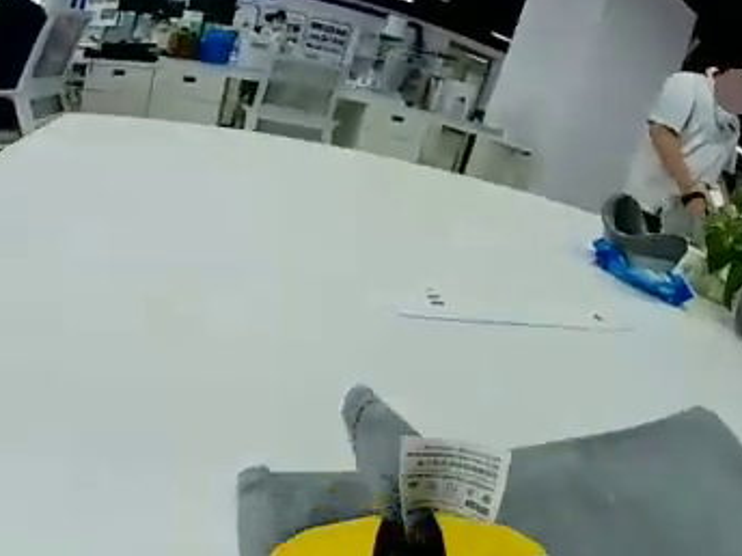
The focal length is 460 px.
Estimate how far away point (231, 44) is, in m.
2.573
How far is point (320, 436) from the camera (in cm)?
20.8
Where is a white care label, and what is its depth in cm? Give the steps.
Position in the image: (454, 479)
Opposite edges: (399, 473), (505, 483)
Size in pixels = sqrt((505 - 399)^2 + (483 - 473)^2) = 106 px
True size ≈ 3.0 cm
Depth = focal length * true size / size in pixels = 460 * 3.0 / 106 = 13.0 cm
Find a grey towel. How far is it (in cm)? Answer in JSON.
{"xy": [704, 539], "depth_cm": 20.9}
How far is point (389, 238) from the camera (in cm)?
48.1
